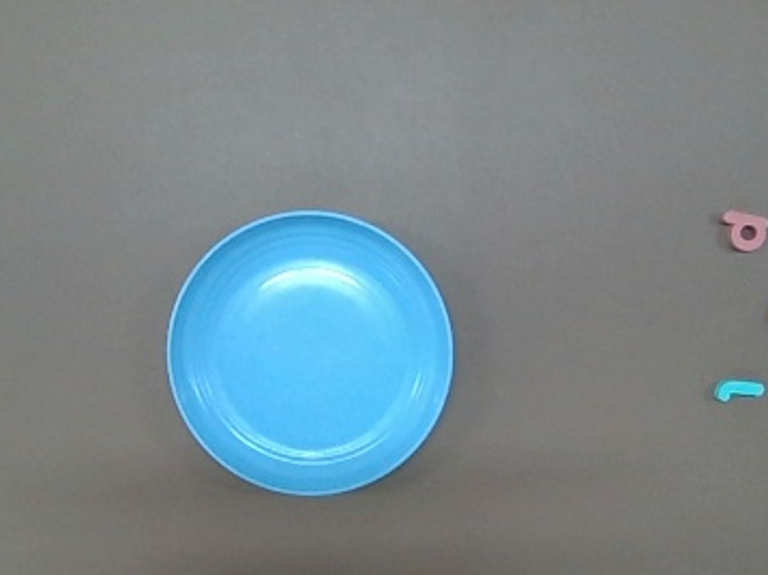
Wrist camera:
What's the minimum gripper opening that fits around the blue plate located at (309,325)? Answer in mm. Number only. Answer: 196
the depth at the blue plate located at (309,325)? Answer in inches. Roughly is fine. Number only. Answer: 23
